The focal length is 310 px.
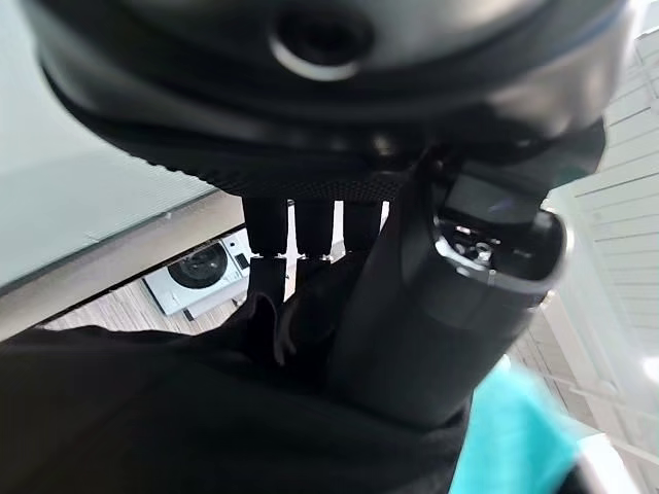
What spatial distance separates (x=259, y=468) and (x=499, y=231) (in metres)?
0.069

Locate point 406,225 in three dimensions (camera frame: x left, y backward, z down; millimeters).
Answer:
(-13, -63, -7)

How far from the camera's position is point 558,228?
6.5 centimetres

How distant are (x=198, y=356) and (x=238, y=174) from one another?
1.90 inches

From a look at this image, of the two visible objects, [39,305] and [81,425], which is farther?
[39,305]

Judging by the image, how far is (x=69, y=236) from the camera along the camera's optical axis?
13.8 cm

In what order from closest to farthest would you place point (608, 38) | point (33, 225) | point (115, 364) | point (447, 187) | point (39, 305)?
point (608, 38) → point (447, 187) → point (115, 364) → point (33, 225) → point (39, 305)

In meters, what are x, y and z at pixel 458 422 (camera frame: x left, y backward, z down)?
(-0.029, -0.078, 0.041)

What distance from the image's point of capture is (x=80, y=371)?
0.272 ft

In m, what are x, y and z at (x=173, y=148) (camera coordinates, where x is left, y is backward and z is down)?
(0.032, -0.059, -0.021)

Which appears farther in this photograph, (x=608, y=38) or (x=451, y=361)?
(x=451, y=361)

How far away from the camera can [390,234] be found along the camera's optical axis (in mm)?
67

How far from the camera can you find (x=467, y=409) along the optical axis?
0.081 m

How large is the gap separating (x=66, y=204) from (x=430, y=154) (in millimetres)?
157

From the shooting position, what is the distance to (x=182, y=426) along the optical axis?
0.217 ft

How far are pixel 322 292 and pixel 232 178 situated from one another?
4.0cm

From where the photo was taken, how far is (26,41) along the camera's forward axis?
0.417 feet

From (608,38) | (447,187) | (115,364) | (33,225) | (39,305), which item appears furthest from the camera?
(39,305)

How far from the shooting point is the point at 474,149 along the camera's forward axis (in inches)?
2.27

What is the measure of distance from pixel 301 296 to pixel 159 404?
0.142 feet

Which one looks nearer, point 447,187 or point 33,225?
point 447,187

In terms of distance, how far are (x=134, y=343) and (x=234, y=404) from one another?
1.76 inches

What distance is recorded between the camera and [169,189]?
149 mm
